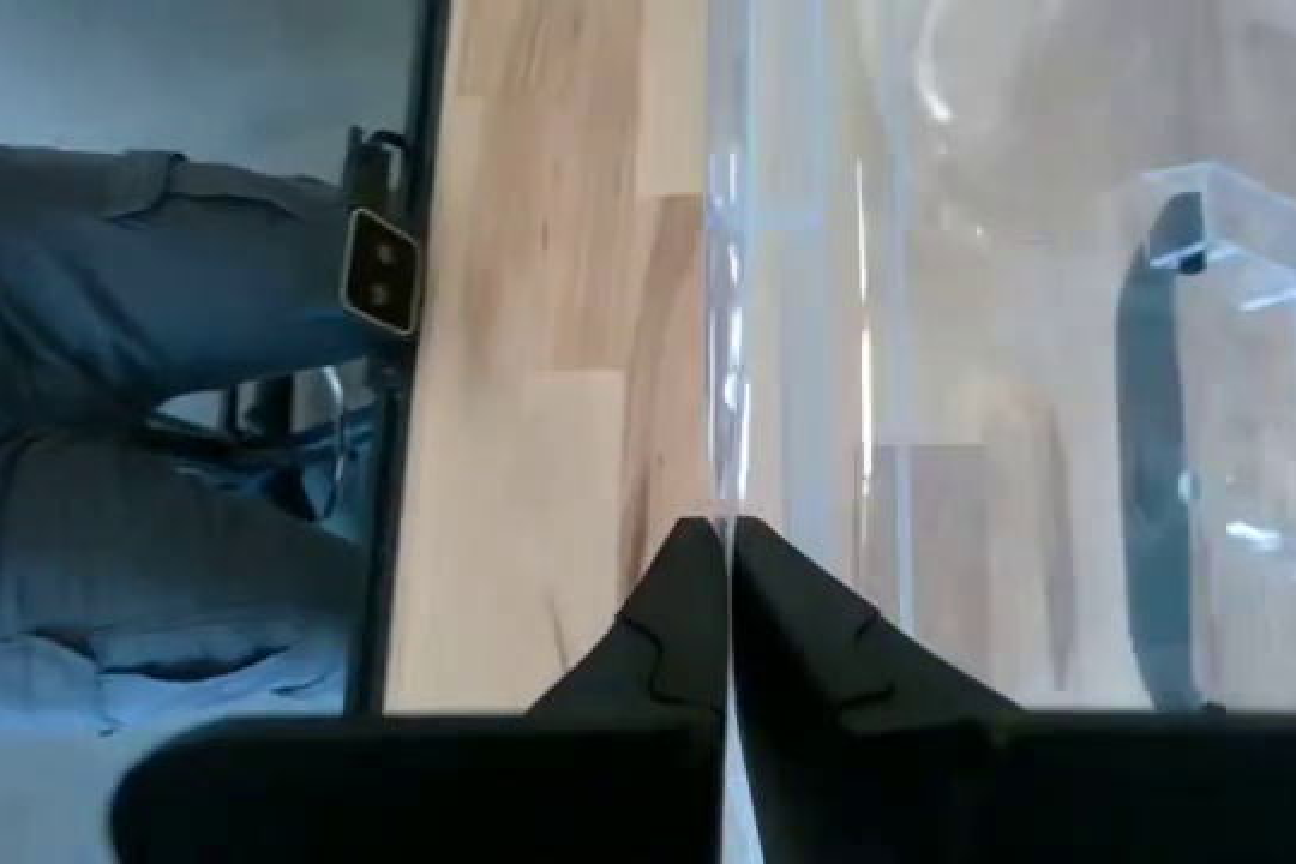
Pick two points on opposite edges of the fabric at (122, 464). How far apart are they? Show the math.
Actual size ≈ 41.2 cm
Edge pixels: (122, 157), (122, 723)
Size in pixels = 723 − 157 = 566 px
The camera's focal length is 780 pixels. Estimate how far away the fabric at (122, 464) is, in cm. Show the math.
Distance from the camera = focal length × actual size / size in pixels = 780 × 41.2 / 566 = 56.8 cm
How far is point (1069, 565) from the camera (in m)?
0.244
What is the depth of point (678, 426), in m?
0.292
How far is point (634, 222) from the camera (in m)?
0.318
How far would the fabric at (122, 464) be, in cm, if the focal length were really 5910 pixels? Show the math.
Distance from the camera = focal length × actual size / size in pixels = 5910 × 41.2 / 566 = 430.2 cm
